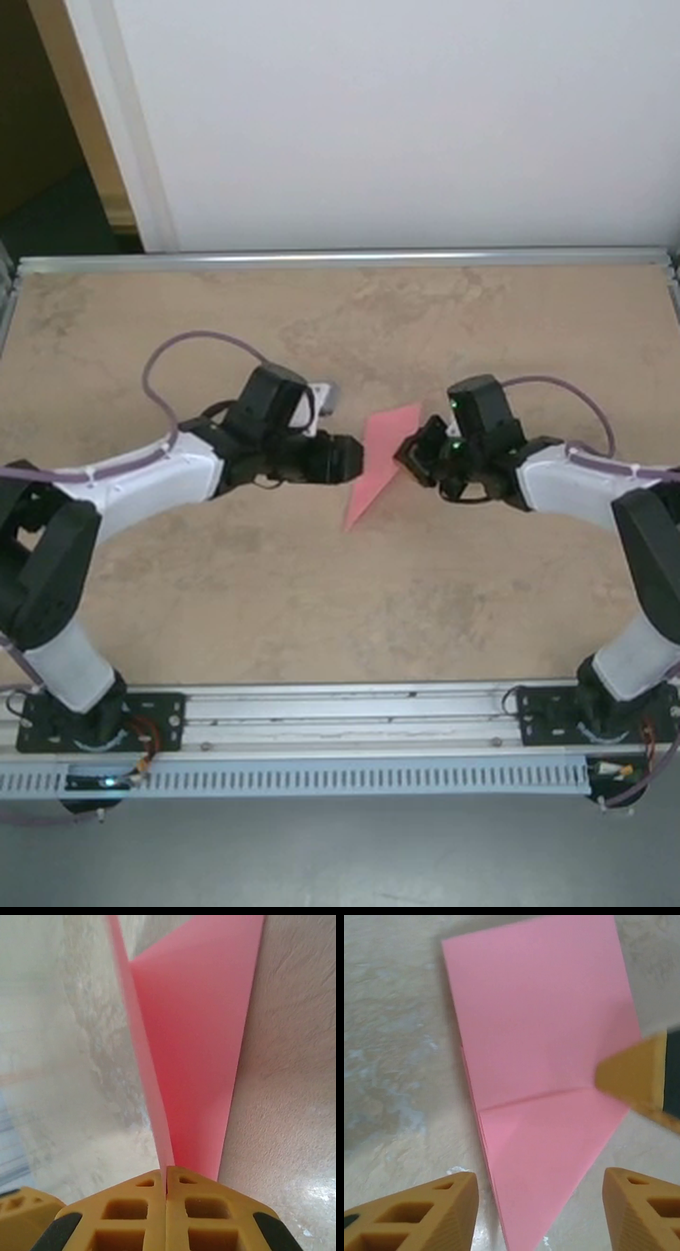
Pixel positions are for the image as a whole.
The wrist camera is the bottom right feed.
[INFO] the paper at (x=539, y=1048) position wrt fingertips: 0.0 cm right; 2.2 cm up; 7.4 cm forward
